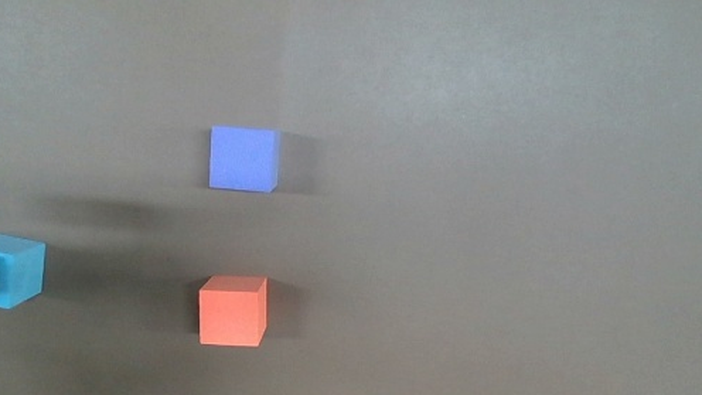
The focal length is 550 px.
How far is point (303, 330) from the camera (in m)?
0.644
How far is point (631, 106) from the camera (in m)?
0.580
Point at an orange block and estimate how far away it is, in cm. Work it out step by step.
Position in the image: (232, 300)
Opposite edges: (233, 276), (233, 344)
Apparent size = 344 - 276 = 68 px
Actual size ≈ 7.6 cm
Depth = focal length * actual size / apparent size = 550 * 7.6 / 68 = 61.5 cm
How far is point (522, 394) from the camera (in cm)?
65.8
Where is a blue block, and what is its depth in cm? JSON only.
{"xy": [19, 258], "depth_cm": 57.1}
